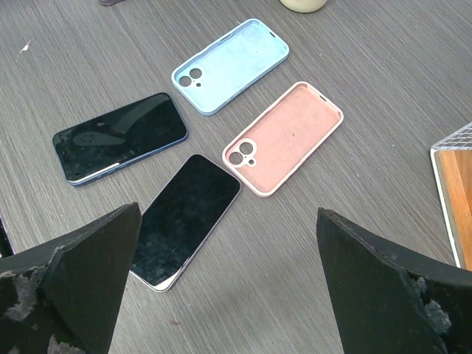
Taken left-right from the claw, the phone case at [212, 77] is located 0.024 m left.
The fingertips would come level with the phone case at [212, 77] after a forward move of 0.276 m.
